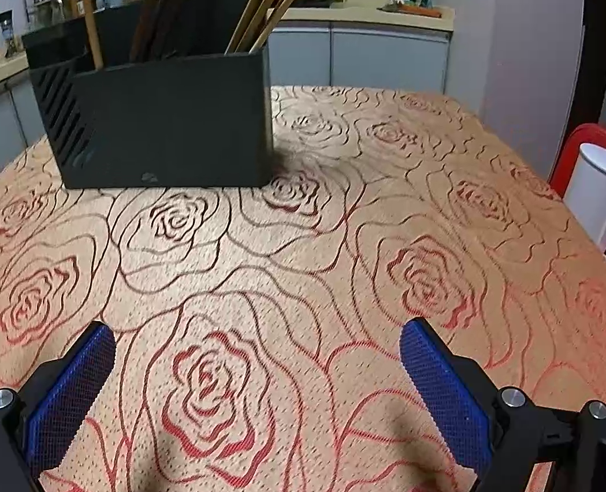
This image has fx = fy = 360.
Q: Work out how far the holder @ 174,124 is from the spot at 5,377.
A. 4.0 inches
B. 8.7 inches
C. 41.2 inches
D. 18.9 inches
A: B
Q: Work out how far the spot at 44,302 is from the spot at 23,12.
A. 133.8 inches
B. 88.5 inches
C. 202.3 inches
D. 58.5 inches
A: D
Q: Work out how far the spot at 75,315 is from the spot at 12,336.
A. 3.5 inches
B. 1.9 inches
A: B
